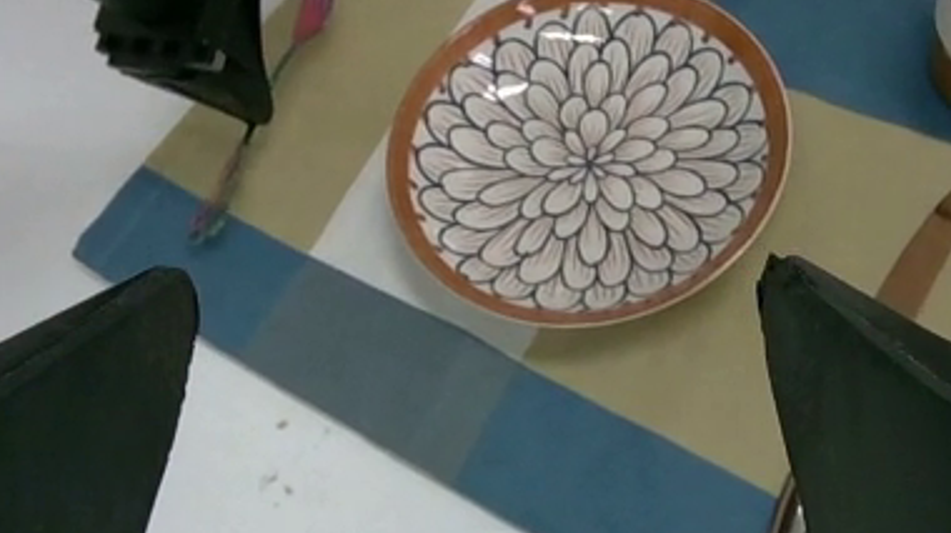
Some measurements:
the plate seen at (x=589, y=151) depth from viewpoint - 52.2 centimeters
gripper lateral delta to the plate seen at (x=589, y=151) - right: 4.8 centimeters
